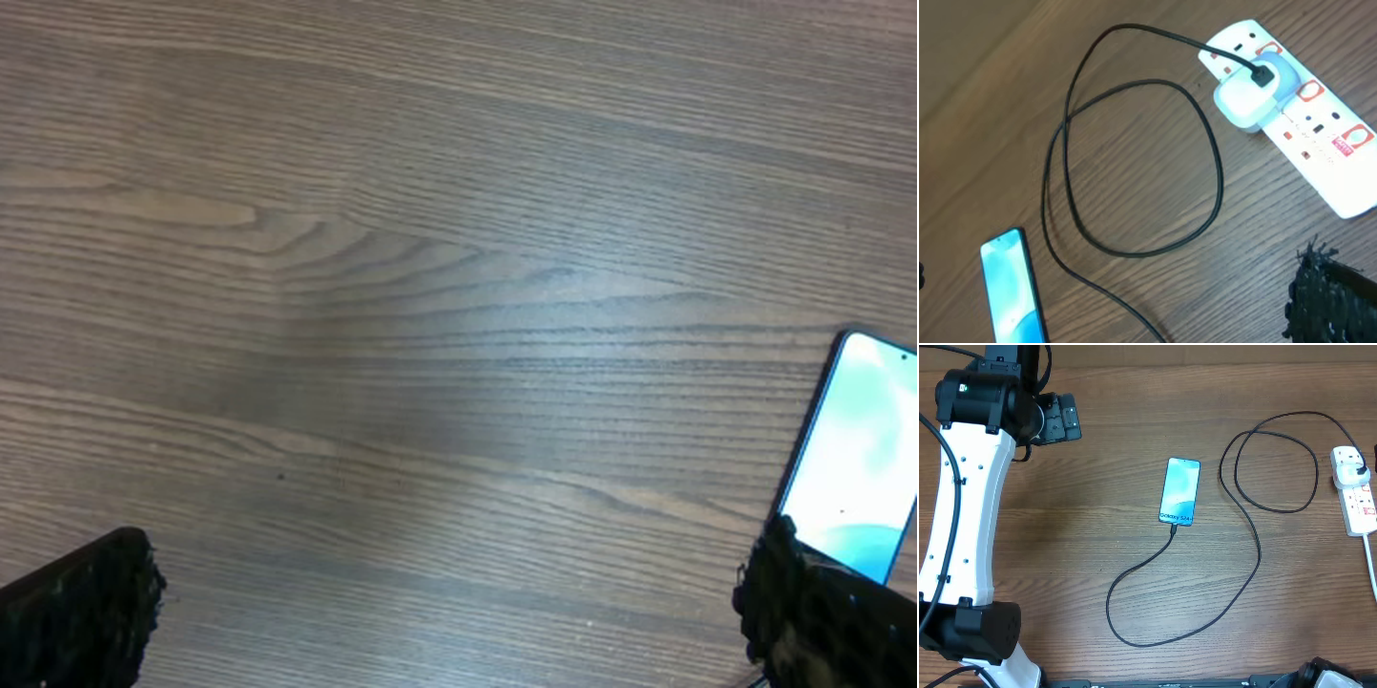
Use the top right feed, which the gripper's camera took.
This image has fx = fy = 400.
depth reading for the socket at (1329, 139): 0.333 m
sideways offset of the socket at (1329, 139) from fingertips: right 0.188 m
